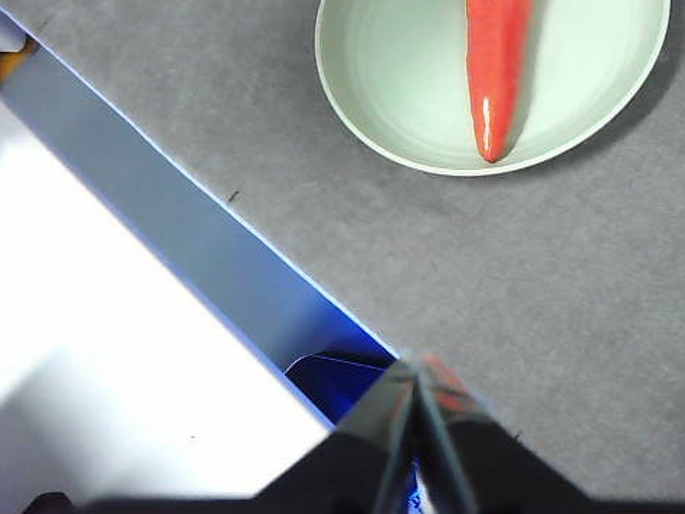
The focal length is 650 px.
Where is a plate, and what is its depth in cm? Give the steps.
Pixel: (392, 19)
Opposite edges: (315, 39), (662, 39)
Apparent span = 662 - 315 = 347 px
Real span: about 19.5 cm
Depth = focal length * real span / apparent span = 650 * 19.5 / 347 = 36.5 cm
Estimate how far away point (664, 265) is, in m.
0.326
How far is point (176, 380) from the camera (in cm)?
36.3
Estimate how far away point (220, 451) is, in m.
0.345
